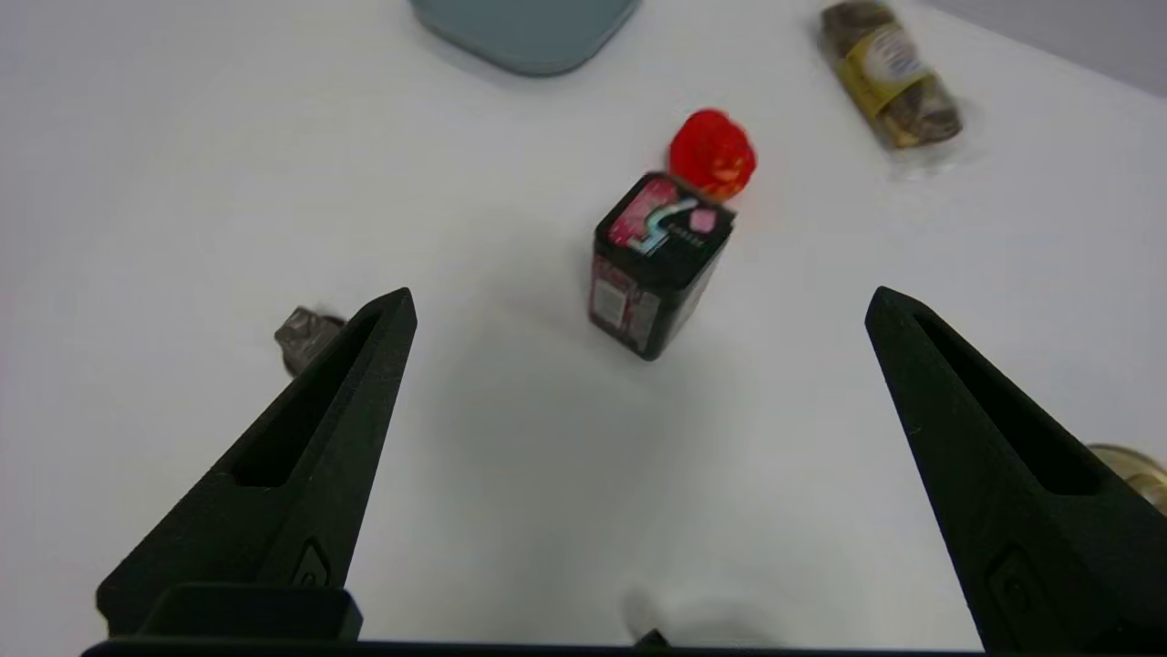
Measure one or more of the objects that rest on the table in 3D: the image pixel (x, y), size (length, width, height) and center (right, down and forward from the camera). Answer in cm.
black box: [656, 252], [4.6, 4.4, 8.2], [3.0, -1.8, 25.8] cm

